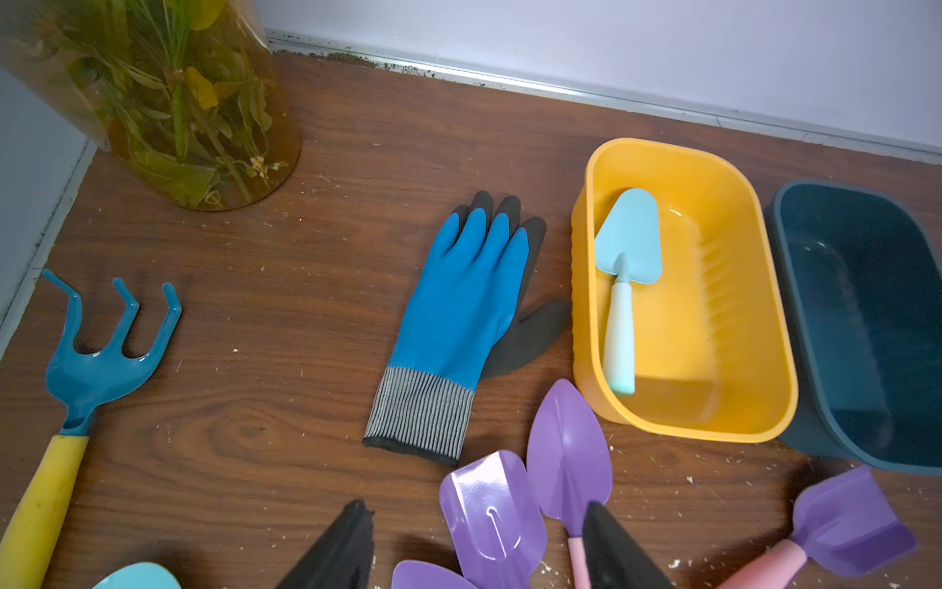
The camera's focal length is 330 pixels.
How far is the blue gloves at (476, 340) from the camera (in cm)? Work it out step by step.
Actual size ≈ 21.6 cm
Endpoints: (428, 459), (525, 221)
Size in pixels = sqrt((525 - 428)^2 + (459 - 221)^2) = 257 px
Distance = focal length * actual size / size in pixels = 330 * 21.6 / 257 = 27.7 cm
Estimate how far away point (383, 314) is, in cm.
30.0
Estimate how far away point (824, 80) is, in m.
0.414
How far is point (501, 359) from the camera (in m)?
0.285
